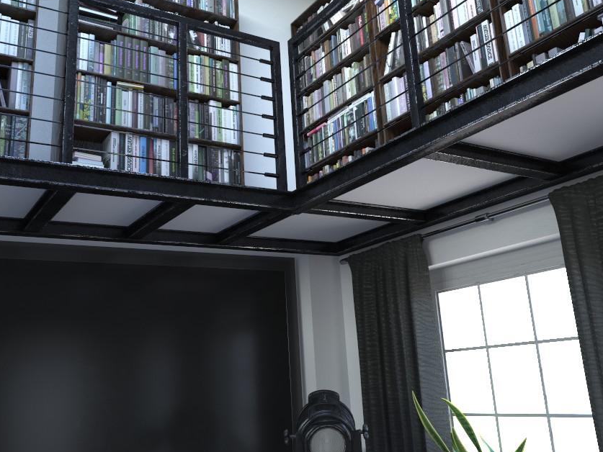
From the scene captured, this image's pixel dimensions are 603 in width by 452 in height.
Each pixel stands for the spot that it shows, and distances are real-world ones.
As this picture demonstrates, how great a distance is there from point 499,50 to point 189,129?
1773mm

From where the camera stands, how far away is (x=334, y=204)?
10.8 ft

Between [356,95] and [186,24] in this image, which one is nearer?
[186,24]

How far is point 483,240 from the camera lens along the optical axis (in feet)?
10.9

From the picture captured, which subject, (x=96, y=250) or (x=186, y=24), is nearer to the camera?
(x=186, y=24)

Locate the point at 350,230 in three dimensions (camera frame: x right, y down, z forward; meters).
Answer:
(0.31, 0.03, 3.98)

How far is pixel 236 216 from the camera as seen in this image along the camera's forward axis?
3.48m

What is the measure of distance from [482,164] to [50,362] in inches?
93.9

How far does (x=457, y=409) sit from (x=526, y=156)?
4.47ft

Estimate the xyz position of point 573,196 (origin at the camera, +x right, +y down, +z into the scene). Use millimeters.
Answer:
(1187, -131, 2775)

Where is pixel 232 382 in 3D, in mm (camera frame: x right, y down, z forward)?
(-415, 938, 3887)

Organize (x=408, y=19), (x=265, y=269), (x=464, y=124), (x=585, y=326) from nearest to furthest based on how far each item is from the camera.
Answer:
(x=464, y=124)
(x=408, y=19)
(x=585, y=326)
(x=265, y=269)

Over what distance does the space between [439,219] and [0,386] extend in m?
2.42

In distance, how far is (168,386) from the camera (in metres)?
3.67

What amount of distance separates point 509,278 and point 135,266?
2081 millimetres

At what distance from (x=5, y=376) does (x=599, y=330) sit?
110 inches

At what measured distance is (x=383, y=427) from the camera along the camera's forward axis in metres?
3.68

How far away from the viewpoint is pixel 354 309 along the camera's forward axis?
4205 millimetres

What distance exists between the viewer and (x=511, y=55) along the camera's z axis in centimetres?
288

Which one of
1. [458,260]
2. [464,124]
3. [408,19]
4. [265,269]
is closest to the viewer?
[464,124]

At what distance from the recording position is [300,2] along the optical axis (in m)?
4.74

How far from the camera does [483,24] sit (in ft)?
10.0

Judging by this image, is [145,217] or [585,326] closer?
[585,326]
